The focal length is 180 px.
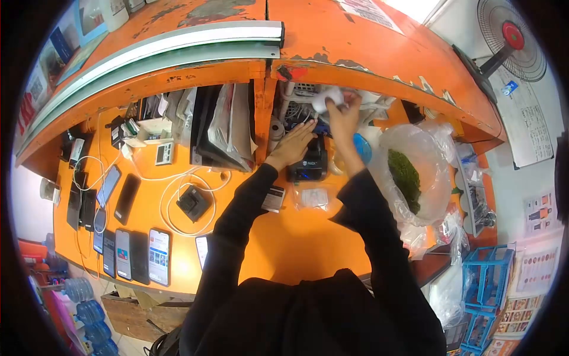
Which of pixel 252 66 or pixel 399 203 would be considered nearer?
pixel 252 66

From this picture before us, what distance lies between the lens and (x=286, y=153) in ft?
1.413

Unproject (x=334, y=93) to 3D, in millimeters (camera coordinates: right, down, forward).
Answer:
(86, -169, 326)

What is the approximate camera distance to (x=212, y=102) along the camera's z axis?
319 millimetres

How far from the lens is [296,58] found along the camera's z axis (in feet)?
0.503

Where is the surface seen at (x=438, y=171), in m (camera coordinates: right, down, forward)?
(0.429, -0.021, 0.402)

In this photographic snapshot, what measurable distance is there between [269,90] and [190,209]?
361mm

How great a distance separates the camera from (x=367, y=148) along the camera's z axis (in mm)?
449

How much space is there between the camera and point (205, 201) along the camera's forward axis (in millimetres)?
456

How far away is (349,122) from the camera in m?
0.319

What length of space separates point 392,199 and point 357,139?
0.621 ft

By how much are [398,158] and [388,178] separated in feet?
0.776

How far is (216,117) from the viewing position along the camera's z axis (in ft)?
0.996

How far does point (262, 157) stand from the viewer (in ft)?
1.583

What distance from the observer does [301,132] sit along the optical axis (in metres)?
0.448

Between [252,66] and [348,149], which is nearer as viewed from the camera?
[252,66]

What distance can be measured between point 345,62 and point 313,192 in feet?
1.344

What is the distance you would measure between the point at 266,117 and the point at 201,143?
142 mm

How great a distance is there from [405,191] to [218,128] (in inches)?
20.74

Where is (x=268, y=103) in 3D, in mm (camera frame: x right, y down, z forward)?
(-34, -114, 258)
